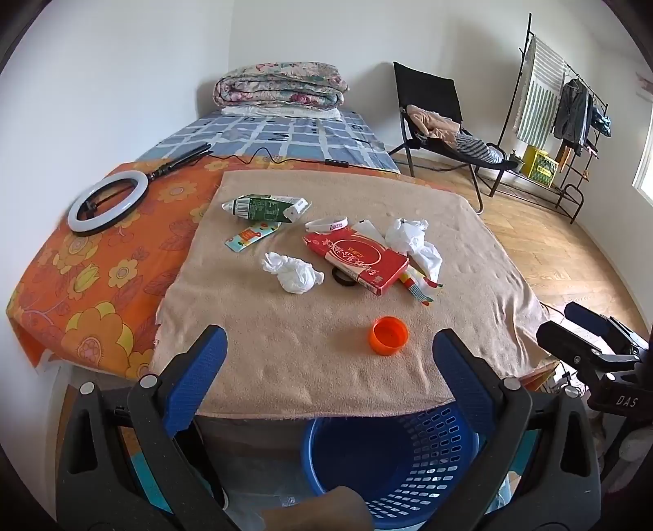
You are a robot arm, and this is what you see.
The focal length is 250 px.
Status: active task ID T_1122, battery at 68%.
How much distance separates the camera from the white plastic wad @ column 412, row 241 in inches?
The camera is 15.0 in from the white plastic wad @ column 412, row 241.
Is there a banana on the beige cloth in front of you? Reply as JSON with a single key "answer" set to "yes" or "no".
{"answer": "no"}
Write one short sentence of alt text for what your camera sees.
Small boxes and crumpled tissues lie on a beige cloth spread over a bed, with a blue basket below.
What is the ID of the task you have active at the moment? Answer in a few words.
T_1122
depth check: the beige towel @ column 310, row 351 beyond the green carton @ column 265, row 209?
No
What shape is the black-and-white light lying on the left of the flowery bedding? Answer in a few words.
A ring
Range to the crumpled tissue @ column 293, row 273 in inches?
That's 12.8 in.
